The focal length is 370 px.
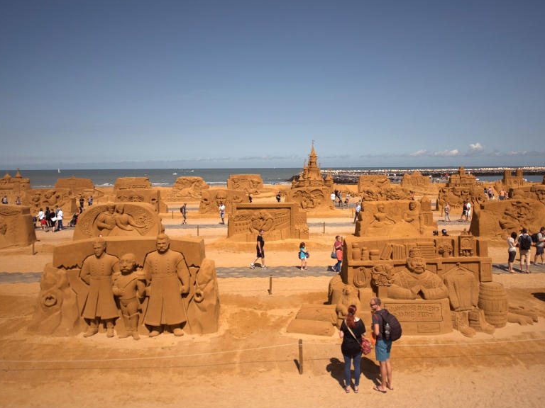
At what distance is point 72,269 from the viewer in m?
7.91

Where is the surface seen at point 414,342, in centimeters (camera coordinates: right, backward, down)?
(284, -727, 277)

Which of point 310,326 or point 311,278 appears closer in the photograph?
point 310,326

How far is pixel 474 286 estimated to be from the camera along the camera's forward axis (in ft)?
26.5

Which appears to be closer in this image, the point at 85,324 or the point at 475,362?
the point at 475,362

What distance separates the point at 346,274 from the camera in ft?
28.6

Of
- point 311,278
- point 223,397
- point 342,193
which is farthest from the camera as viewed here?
point 342,193

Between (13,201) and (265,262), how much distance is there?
1110 inches

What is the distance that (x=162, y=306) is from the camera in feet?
25.0

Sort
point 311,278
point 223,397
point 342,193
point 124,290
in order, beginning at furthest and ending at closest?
point 342,193, point 311,278, point 124,290, point 223,397

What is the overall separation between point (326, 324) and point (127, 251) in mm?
4494

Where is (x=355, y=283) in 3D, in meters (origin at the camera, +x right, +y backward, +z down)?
(1.93, -8.44, 1.85)

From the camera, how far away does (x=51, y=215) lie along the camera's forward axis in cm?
2293

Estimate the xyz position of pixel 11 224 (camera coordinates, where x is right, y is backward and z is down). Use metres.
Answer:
(-11.46, -16.36, 0.90)

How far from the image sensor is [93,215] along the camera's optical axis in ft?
45.2

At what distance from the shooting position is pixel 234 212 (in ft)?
58.9

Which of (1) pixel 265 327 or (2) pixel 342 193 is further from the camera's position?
(2) pixel 342 193

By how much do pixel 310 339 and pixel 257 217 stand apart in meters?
10.6

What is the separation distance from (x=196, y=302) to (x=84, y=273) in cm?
243

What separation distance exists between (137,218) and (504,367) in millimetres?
12107

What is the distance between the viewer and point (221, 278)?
1207 centimetres

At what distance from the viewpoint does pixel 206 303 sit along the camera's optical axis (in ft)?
25.5

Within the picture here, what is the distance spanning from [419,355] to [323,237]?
1230 cm
